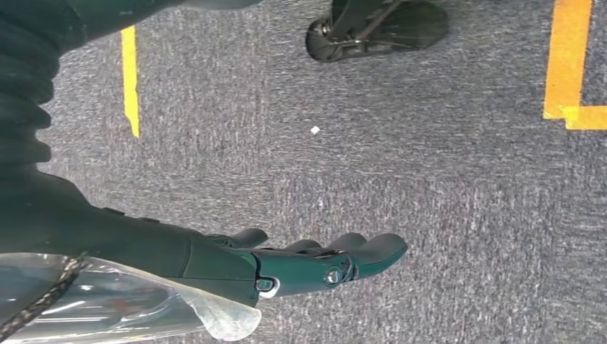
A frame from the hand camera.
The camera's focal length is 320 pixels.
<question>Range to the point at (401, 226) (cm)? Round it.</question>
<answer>About 54 cm from the camera.</answer>
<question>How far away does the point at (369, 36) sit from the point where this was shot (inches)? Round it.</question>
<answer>The depth is 22 in.</answer>
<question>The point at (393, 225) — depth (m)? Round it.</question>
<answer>Estimated at 0.55 m.</answer>
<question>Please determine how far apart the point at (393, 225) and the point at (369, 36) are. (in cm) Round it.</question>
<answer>33 cm or so.</answer>
